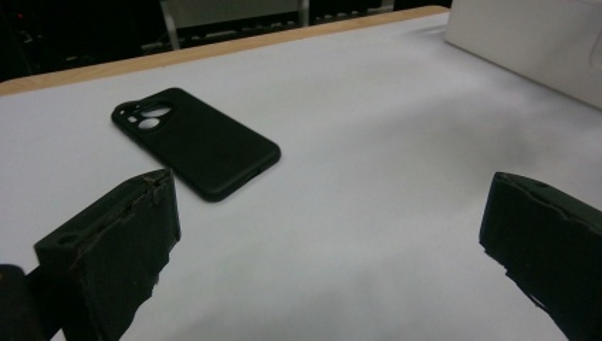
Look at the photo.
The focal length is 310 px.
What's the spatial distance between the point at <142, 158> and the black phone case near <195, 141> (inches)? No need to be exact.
approximately 2 inches

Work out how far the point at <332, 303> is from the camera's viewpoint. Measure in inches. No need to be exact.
approximately 7 inches

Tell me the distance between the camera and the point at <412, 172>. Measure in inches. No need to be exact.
approximately 10 inches

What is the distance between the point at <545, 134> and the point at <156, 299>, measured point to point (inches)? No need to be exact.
approximately 14 inches

